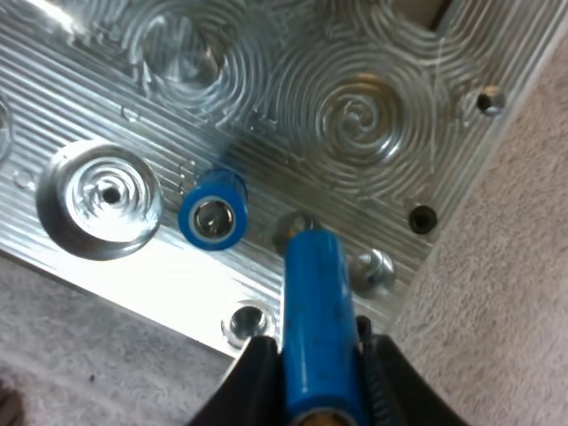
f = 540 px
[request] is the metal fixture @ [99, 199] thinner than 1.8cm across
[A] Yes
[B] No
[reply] B
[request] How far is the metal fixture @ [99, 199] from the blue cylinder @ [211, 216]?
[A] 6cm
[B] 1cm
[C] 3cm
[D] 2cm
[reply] A
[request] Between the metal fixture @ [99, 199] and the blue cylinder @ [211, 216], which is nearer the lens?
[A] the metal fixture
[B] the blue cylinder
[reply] B
